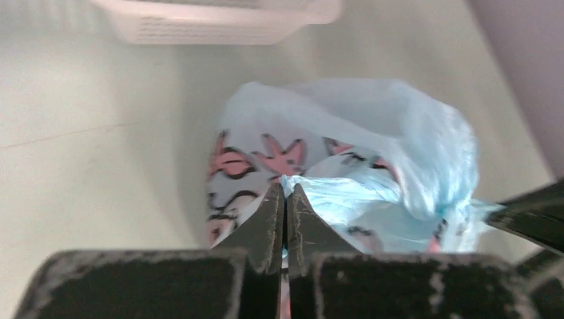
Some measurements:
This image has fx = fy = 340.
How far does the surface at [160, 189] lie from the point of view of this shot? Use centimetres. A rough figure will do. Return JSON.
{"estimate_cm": 34}
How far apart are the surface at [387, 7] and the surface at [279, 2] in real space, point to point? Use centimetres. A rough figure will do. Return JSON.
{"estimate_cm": 25}
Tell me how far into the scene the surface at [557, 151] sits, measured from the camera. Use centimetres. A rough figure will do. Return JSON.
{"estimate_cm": 69}
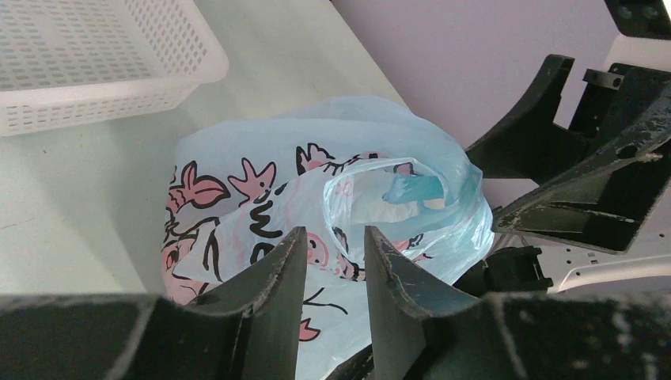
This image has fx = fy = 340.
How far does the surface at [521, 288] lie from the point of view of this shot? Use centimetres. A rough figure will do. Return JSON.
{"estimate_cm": 49}
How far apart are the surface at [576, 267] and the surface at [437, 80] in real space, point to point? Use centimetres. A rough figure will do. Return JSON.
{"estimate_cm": 52}
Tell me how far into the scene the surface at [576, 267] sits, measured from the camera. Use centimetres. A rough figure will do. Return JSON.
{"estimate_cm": 47}
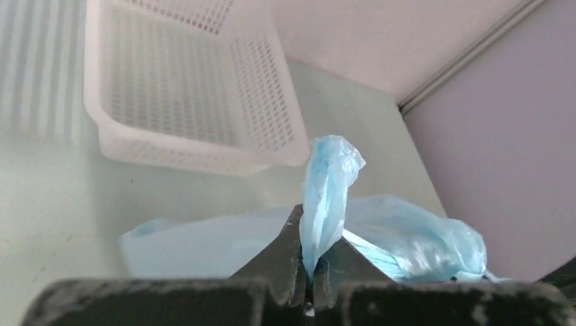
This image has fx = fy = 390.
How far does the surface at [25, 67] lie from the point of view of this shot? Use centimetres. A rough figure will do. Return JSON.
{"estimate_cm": 46}
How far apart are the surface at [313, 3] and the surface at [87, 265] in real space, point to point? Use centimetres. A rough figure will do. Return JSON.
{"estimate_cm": 56}
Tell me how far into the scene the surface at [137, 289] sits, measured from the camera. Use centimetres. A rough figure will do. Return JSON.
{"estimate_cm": 3}
